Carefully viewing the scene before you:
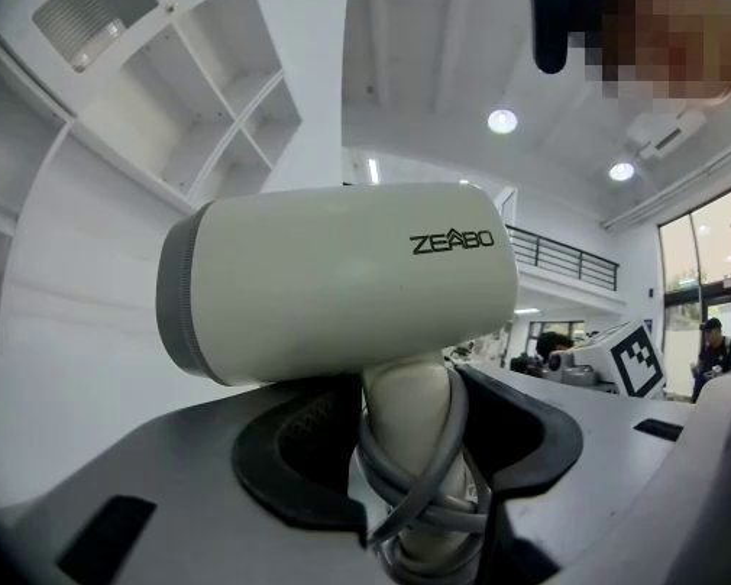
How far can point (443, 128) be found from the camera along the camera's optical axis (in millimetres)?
4164

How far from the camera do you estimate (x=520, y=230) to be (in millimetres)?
4039

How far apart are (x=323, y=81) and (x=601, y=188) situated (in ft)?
23.35

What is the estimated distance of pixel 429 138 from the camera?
432.7 cm

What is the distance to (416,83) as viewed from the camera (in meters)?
3.46

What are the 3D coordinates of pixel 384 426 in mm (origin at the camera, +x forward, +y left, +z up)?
(79, -6, -51)

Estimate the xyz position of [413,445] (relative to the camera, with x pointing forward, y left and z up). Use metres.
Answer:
(0.074, -0.016, -0.058)

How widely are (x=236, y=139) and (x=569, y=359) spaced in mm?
1103

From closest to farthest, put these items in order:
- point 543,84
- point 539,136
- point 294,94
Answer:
1. point 294,94
2. point 543,84
3. point 539,136

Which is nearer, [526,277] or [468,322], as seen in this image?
[468,322]

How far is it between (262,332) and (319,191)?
0.166ft

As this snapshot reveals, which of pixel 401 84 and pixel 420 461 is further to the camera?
pixel 401 84

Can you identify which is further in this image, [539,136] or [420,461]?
[539,136]

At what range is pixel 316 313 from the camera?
0.07m

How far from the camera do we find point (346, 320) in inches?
2.69

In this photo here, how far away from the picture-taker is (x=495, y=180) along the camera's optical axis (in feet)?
13.71

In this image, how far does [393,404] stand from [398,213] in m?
0.07

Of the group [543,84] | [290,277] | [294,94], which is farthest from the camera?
[543,84]

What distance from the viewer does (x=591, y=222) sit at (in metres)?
3.61

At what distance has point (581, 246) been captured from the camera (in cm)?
366.4

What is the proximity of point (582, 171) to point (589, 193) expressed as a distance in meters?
0.63

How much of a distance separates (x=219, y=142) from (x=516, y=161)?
232.85 inches

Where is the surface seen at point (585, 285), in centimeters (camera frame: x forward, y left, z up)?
(339.4, -476.1, -3.7)
